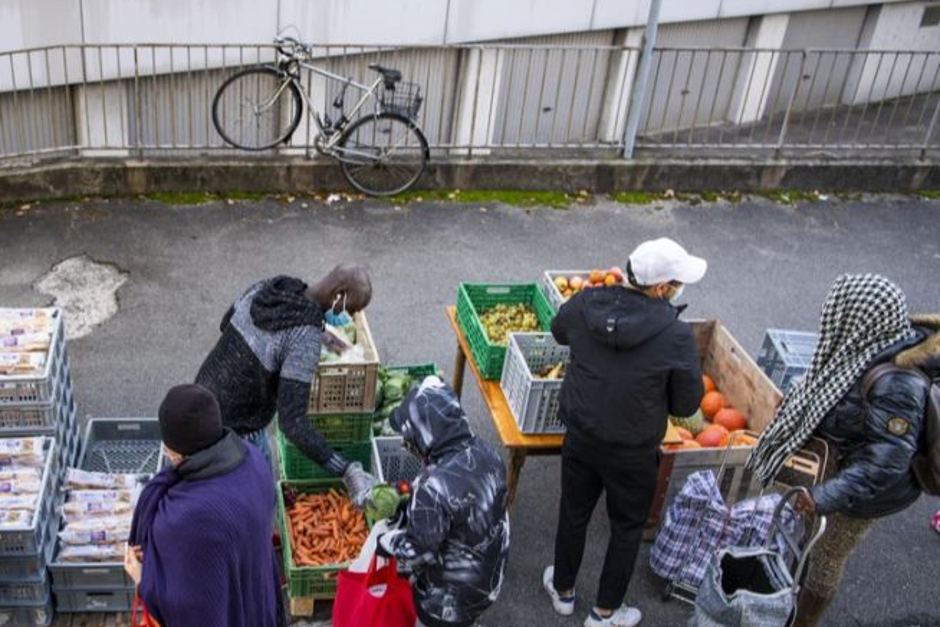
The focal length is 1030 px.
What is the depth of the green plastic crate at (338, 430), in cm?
602.0
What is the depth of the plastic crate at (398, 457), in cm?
623.0
